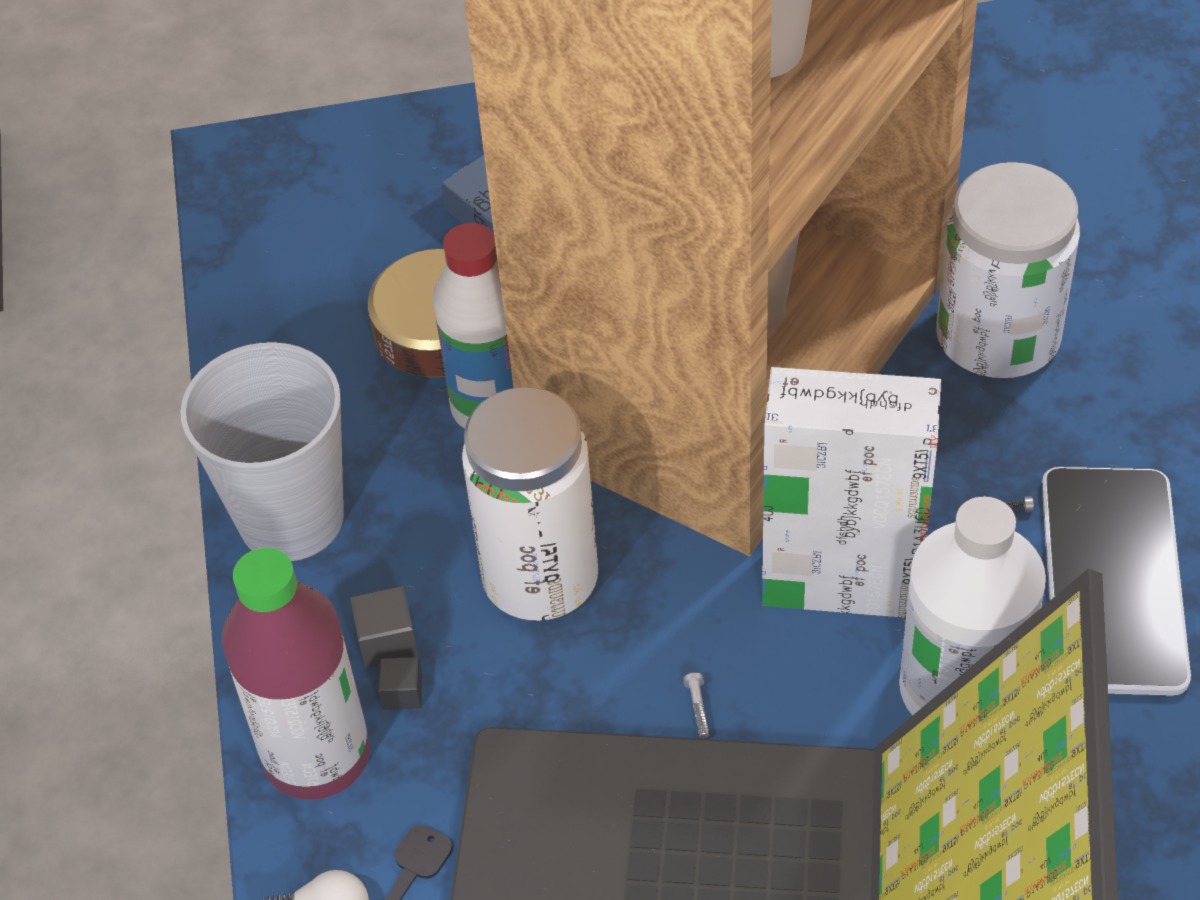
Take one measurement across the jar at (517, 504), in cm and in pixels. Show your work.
Actual size ≈ 6.6 cm
Opposite edges: (470, 509), (591, 497)
Apparent size = sqrt((591 - 470)^2 + (509 - 497)^2) = 122 px
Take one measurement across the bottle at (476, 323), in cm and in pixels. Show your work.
Actual size ≈ 4.0 cm
Opposite edges: (438, 328), (504, 320)
Apparent size = sqrt((504 - 438)^2 + (328 - 320)^2) = 66 px
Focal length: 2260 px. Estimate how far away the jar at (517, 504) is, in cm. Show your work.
Distance from the camera = focal length * actual size / apparent size = 2260 * 6.6 / 122 = 122.3 cm
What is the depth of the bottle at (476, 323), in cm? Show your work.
Distance from the camera = focal length * actual size / apparent size = 2260 * 4.0 / 66 = 137.0 cm
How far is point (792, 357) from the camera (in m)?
1.40
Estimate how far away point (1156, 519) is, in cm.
132.0
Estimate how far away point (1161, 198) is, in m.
1.49
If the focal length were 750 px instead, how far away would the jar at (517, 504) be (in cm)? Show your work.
Distance from the camera = focal length * actual size / apparent size = 750 * 6.6 / 122 = 40.6 cm
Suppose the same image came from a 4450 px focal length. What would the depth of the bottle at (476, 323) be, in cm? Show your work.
Distance from the camera = focal length * actual size / apparent size = 4450 * 4.0 / 66 = 269.7 cm
